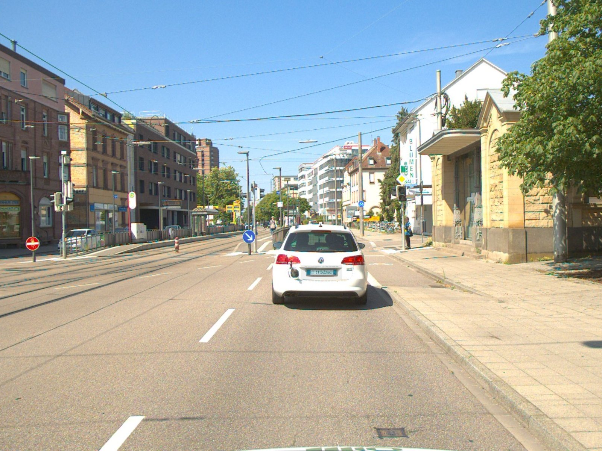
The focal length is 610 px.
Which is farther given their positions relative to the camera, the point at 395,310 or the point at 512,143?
the point at 512,143

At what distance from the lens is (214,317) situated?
9.71m

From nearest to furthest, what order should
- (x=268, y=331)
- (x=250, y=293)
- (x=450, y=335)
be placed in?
(x=450, y=335) → (x=268, y=331) → (x=250, y=293)

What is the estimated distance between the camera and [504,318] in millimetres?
8967

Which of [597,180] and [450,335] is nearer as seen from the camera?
[450,335]

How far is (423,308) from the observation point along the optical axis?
33.0 feet

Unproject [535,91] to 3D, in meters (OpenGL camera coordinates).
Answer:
(5.20, 2.84, -13.29)

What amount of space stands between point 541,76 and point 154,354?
11.2m

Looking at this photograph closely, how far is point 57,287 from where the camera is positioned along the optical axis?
1617 centimetres

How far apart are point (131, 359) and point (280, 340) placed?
1.90 m

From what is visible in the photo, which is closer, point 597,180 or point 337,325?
point 337,325

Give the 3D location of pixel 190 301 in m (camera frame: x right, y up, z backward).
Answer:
(-2.15, -1.41, -11.95)

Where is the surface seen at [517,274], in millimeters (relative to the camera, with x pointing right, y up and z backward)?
(5441, -1175, -15123)

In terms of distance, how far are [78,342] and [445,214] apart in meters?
22.2

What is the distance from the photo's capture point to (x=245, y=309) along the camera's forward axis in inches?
420

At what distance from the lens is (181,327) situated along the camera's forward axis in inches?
353

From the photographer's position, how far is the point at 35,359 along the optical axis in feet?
23.7

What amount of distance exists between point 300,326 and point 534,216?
12583 mm

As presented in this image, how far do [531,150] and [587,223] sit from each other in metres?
7.34

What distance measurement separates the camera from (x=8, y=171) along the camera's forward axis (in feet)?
148

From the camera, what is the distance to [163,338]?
26.9ft

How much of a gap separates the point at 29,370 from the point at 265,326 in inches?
132

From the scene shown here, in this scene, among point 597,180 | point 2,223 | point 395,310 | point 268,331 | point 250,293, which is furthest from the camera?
point 2,223
